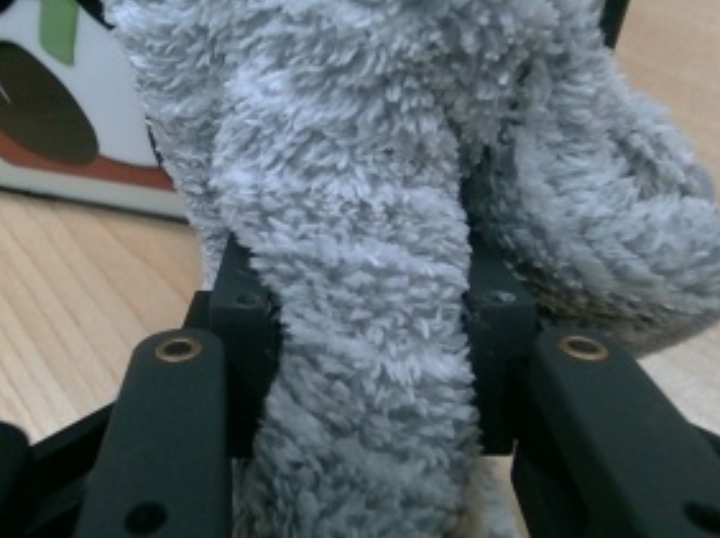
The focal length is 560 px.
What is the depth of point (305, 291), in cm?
7.8
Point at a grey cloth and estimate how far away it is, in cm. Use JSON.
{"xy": [376, 182], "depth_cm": 7.7}
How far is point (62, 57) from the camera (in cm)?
12.8
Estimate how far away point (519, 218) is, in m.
0.084
